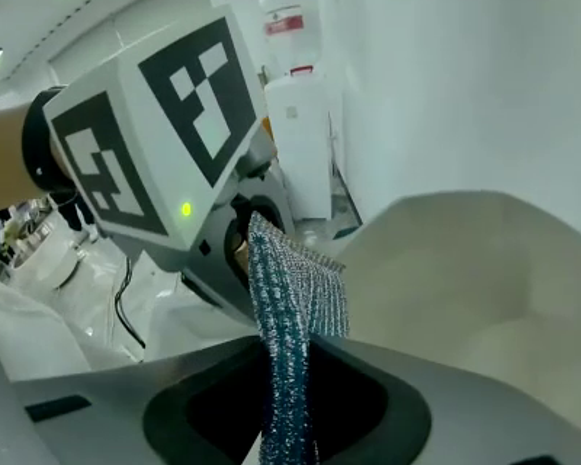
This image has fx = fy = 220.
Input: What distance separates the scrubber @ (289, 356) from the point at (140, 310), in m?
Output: 1.535 m
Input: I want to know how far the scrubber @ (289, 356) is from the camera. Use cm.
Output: 9.0 cm
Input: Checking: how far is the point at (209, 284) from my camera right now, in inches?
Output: 4.9 in
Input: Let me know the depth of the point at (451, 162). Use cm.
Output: 39.3 cm
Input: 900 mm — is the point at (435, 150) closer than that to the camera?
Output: yes
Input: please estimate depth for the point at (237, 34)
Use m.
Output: 0.076 m
